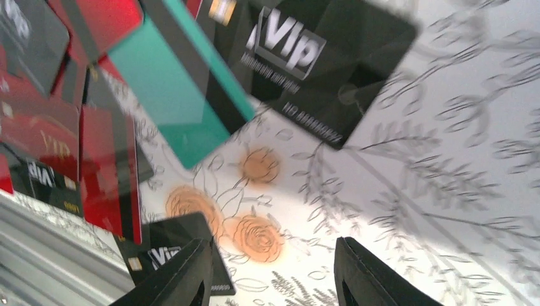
> Turn this picture upside down. Is the thin credit card at (171, 66) then on the left or right of the black card at (34, 31)?
Options: right | left
left
> Is the black card at (34, 31)'s pixel column index in the image higher than the thin credit card at (171, 66)'s?
Options: yes | no
no
